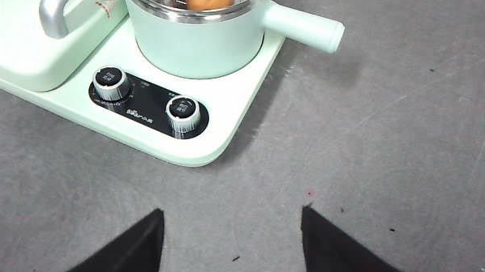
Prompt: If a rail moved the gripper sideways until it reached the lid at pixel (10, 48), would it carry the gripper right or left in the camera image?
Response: left

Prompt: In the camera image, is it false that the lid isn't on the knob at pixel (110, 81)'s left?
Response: yes

